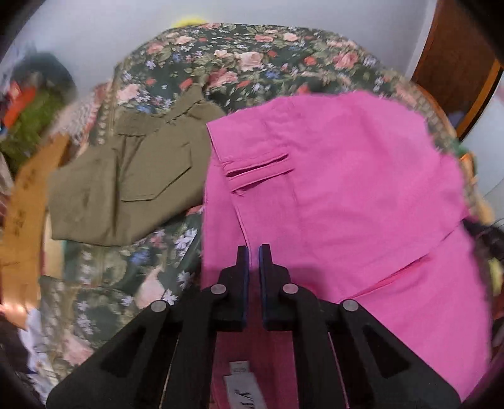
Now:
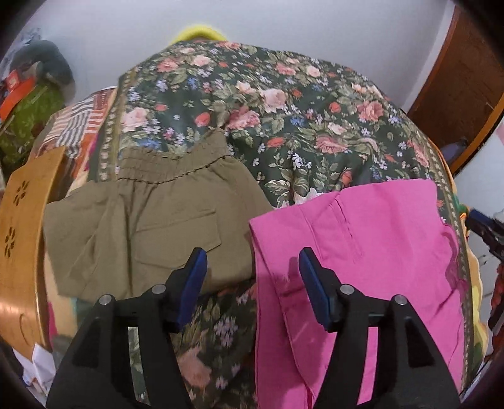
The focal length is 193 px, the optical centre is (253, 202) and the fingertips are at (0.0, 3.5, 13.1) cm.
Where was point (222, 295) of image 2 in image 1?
[189, 214]
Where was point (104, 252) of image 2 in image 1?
[94, 198]
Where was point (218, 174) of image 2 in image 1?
[193, 116]
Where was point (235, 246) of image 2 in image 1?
[202, 165]
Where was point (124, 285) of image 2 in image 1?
[108, 222]
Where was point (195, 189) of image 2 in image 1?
[174, 131]
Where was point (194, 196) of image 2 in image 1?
[173, 136]
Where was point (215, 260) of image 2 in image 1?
[185, 182]
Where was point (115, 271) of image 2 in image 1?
[102, 211]
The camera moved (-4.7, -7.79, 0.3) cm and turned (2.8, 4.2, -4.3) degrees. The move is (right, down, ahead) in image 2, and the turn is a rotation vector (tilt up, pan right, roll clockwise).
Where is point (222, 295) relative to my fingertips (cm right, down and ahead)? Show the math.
Match in image 1: (189, 214)
Lens distortion: too large to triangulate
Depth by eye ≈ 17.8 cm
Right of the camera ≈ -3.1 cm
Down from the camera ≈ 9.4 cm
Offset = (right, down, depth) − fingertips = (-3.1, 9.4, 17.8) − (0.0, 3.5, 13.1) = (-3.1, 5.9, 4.7) cm
Would the fingertips close on that exact spot? no
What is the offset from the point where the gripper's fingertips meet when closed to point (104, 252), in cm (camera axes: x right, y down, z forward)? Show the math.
Match in image 1: (94, 198)
Lens distortion: too large to triangulate
Depth by eye ≈ 18.6 cm
Right of the camera ≈ -19.1 cm
Down from the camera ≈ 6.4 cm
Offset = (right, down, depth) − fingertips = (-19.1, 6.4, 18.6) − (0.0, 3.5, 13.1) = (-19.1, 2.9, 5.5) cm
Would the fingertips close on that exact spot? no
